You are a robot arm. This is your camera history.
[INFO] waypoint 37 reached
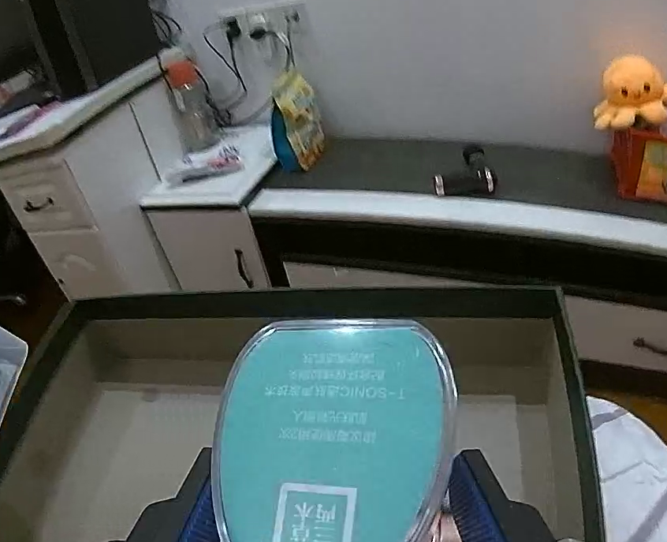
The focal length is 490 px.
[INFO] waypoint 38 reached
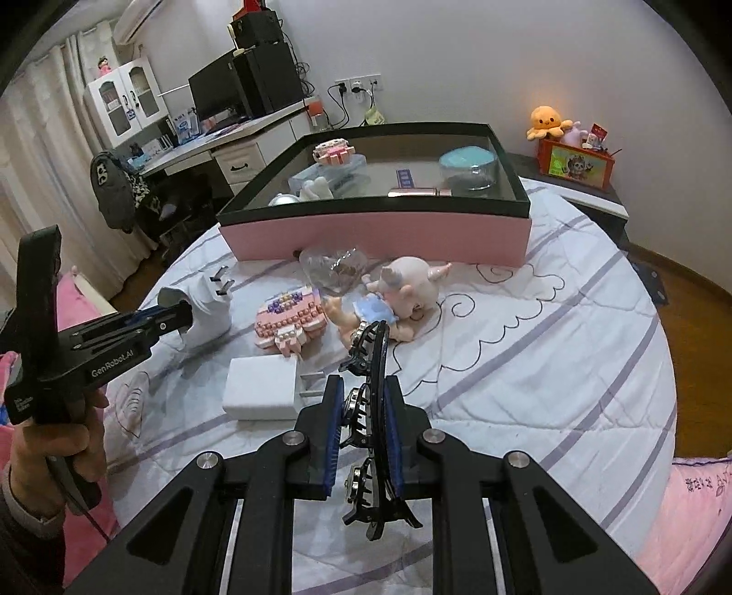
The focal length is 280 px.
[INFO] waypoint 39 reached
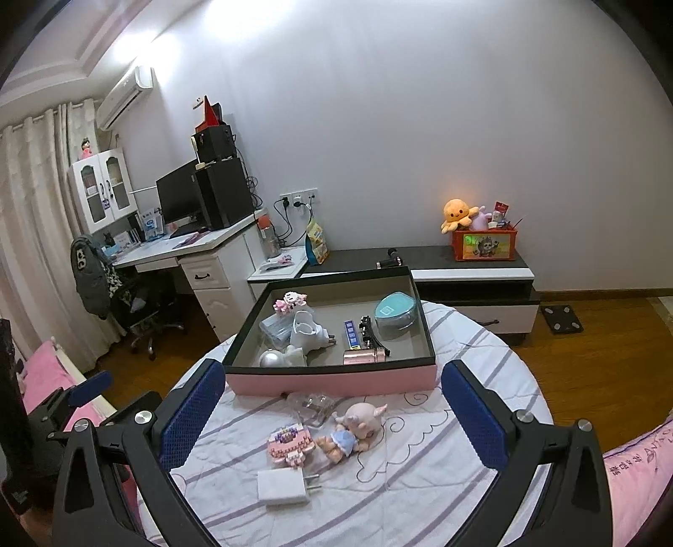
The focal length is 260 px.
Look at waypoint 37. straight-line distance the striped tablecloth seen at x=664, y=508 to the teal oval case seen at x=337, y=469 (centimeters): 17.9
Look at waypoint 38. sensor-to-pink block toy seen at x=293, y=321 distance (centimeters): 17.7
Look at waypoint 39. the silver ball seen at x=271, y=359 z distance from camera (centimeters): 33.1
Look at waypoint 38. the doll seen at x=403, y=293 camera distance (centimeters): 17.2
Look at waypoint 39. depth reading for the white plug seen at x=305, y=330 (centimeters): 38.0
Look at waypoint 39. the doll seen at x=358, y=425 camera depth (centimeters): 24.3
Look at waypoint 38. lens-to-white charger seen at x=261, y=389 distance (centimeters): 15.7
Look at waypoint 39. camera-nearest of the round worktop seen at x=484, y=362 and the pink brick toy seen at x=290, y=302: round worktop
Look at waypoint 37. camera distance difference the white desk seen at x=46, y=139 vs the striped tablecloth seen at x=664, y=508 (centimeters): 70.3
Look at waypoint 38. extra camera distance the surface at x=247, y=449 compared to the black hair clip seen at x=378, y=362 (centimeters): 3.8
